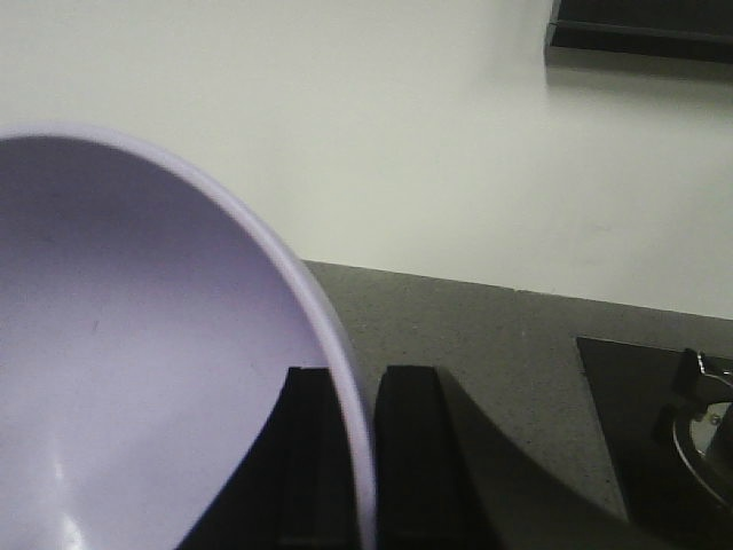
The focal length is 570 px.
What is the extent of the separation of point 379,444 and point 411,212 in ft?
2.12

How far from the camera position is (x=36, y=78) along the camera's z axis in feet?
2.40

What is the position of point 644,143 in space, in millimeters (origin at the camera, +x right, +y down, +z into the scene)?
(313, -129, 647)

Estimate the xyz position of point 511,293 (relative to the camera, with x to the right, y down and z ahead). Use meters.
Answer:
(0.186, 0.047, 0.734)

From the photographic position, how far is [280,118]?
701 millimetres

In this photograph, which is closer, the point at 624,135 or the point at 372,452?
the point at 372,452

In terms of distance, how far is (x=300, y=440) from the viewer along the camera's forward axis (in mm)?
89

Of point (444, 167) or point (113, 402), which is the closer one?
point (113, 402)

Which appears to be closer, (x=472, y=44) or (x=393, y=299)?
(x=472, y=44)

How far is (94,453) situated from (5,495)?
0.077ft

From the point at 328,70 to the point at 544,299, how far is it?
39.0 centimetres

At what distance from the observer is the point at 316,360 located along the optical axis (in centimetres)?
13.3

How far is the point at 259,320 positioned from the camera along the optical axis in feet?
0.46

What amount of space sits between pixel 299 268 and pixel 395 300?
600mm

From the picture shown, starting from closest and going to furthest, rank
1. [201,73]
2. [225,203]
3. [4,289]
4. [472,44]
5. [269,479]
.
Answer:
[269,479], [225,203], [4,289], [472,44], [201,73]

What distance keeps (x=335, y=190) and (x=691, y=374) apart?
0.44 m

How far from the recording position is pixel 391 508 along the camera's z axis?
74 millimetres

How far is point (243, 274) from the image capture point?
137 mm

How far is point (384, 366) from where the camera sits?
581 mm

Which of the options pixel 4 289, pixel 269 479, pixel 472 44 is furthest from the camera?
pixel 472 44

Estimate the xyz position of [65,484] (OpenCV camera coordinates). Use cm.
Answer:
(-8.3, 6.2, 15.8)

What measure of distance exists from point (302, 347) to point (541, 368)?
0.51 metres

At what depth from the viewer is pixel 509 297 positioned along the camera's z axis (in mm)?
725
